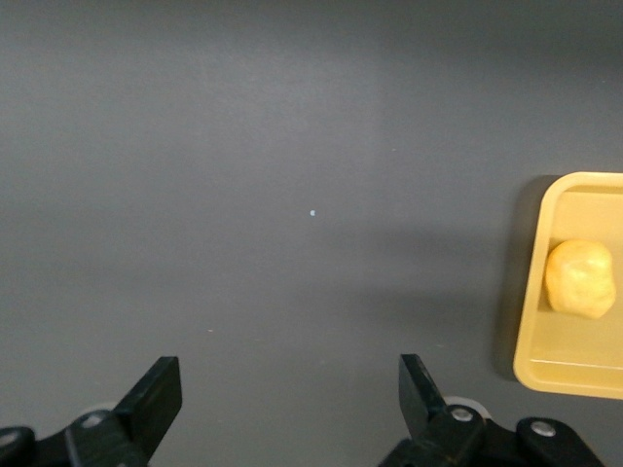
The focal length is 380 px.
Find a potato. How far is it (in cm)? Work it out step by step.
Position in the image: (580, 278)
Opposite edges: (578, 315), (581, 239)
Apparent size = sqrt((581 - 578)^2 + (315 - 239)^2) = 76 px
Physical size: about 8.2 cm
Depth = focal length * physical size / apparent size = 380 * 8.2 / 76 = 41.0 cm
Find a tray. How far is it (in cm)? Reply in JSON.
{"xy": [534, 291], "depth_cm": 42.7}
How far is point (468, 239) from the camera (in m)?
0.452
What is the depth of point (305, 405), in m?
0.528
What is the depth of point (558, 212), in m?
0.430
